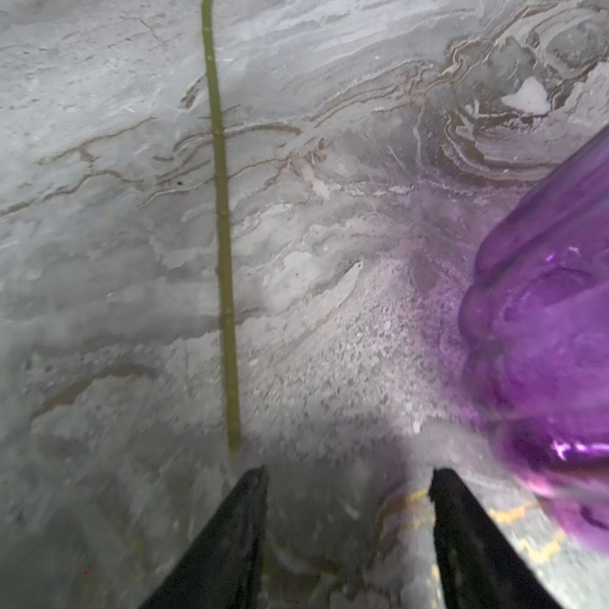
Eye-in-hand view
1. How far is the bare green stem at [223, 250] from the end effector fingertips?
Roughly 9.2 centimeters.
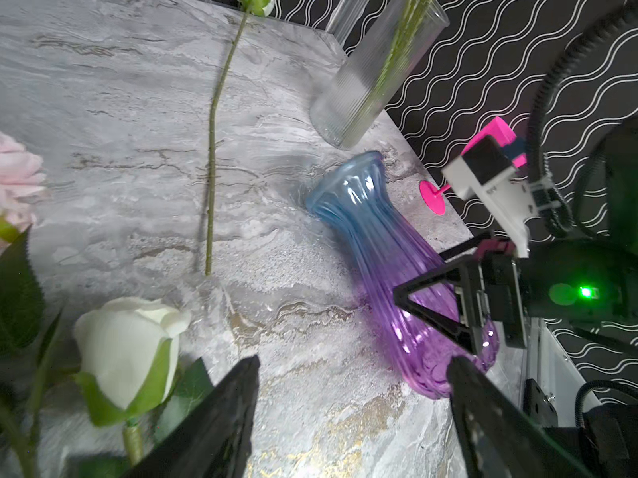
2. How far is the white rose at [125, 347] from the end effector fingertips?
Roughly 13.0 centimeters.
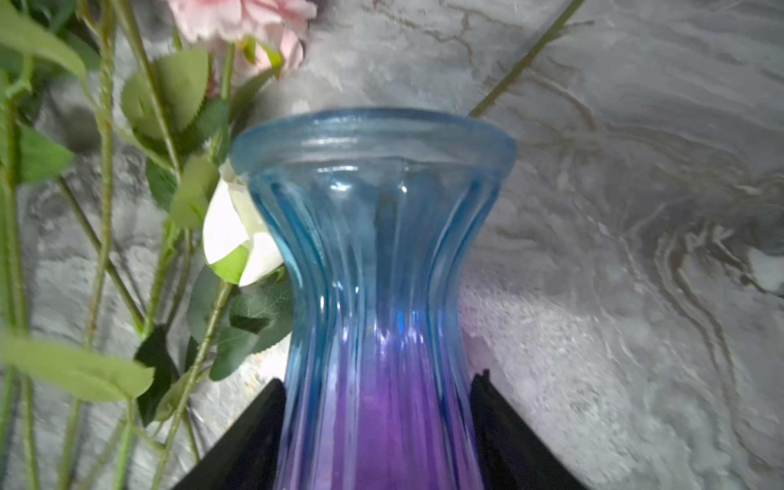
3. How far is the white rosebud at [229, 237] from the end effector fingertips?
Roughly 9.0 centimeters.
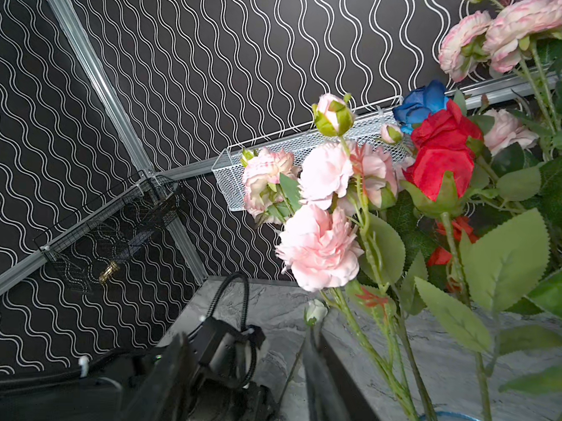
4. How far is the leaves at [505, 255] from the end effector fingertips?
Roughly 19.9 centimeters.
